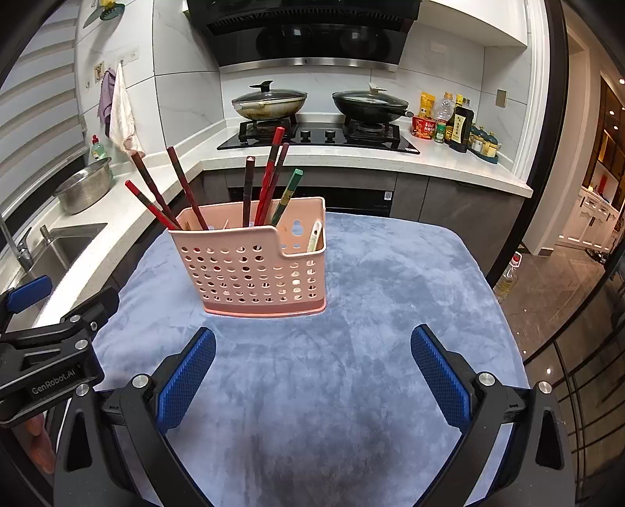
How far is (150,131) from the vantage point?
63.1cm

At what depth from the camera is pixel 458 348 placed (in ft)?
0.88

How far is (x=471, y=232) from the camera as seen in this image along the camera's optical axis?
2.836 feet

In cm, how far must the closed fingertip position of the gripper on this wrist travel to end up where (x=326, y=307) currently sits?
20.9

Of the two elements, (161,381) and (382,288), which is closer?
(161,381)

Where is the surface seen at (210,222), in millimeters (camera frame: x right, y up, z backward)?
(-138, 52, -300)

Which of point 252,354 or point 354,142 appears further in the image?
point 354,142

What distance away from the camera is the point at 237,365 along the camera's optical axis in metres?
0.27

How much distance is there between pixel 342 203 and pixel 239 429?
2.496 feet

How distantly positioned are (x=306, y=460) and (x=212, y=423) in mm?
112

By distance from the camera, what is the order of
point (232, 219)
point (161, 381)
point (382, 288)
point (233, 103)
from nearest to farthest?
point (161, 381), point (232, 219), point (382, 288), point (233, 103)

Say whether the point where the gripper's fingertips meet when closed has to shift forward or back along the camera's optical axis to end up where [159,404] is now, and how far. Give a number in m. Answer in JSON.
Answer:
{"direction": "back", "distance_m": 0.070}

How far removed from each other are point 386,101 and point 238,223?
2.800ft

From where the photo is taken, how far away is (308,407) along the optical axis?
0.23 metres

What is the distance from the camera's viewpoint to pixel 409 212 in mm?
838

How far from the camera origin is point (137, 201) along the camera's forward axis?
520mm

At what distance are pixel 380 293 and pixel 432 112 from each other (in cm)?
119.0

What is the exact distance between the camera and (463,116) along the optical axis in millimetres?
773

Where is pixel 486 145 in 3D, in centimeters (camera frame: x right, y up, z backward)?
(81.5, 55.4, -83.0)

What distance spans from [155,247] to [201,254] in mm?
315

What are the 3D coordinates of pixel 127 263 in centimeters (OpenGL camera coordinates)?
(-42.6, -0.3, -43.4)

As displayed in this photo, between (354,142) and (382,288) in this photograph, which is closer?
(382,288)

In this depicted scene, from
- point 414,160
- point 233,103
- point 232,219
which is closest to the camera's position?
point 232,219

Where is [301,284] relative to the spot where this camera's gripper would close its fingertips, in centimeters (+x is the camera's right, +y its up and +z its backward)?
(-1.7, 0.9, -16.8)

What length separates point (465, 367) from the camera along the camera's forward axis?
0.244ft

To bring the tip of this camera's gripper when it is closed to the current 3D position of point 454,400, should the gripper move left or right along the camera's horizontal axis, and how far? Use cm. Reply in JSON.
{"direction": "right", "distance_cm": 5.0}

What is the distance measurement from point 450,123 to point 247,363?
1257 mm
